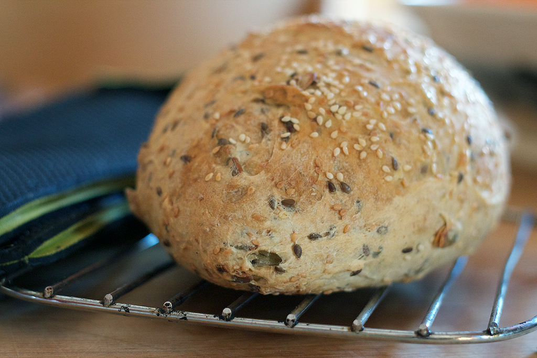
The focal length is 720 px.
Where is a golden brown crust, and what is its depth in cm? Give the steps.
Location: (323, 160)
Edge pixels: (138, 181), (503, 143)
Apparent span = sqrt((503 - 138)^2 + (181 - 143)^2) = 367 px
Physical span ≈ 16.5 cm
Depth = focal length * physical span / apparent span = 720 * 16.5 / 367 = 32.4 cm
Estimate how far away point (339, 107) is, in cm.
32.6
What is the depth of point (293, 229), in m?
0.30
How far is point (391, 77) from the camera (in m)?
0.34
